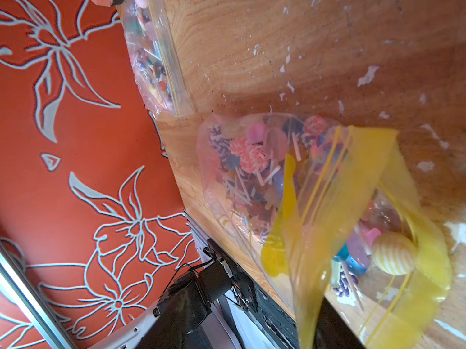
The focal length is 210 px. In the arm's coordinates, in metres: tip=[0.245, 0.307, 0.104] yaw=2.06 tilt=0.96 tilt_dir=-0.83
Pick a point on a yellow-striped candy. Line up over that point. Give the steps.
Yellow-striped candy: at (393, 248)
Going straight down, the gripper lands at: (360, 213)
Error right in the image ≈ 0.025 m
Error up in the image ≈ -0.001 m
Image right, in the arm's axes = (cos(yaw), sin(yaw)) = (cos(2.06), sin(2.06)) = (-0.470, 0.883)
Image up, in the arm's axes = (-sin(yaw), cos(yaw)) = (-0.883, -0.470)
Move = error right * image right + error up * image up = 0.025 * (-0.470, 0.883) + (-0.001) * (-0.883, -0.470) = (-0.011, 0.023) m
Goal = tip + move = (0.245, 0.307) + (-0.011, 0.023) = (0.234, 0.330) m
Distance to move = sqrt((-0.011)^2 + 0.023^2) = 0.025 m
Lined up to begin with (within 0.02 m)? 0.025 >= 0.02, so no
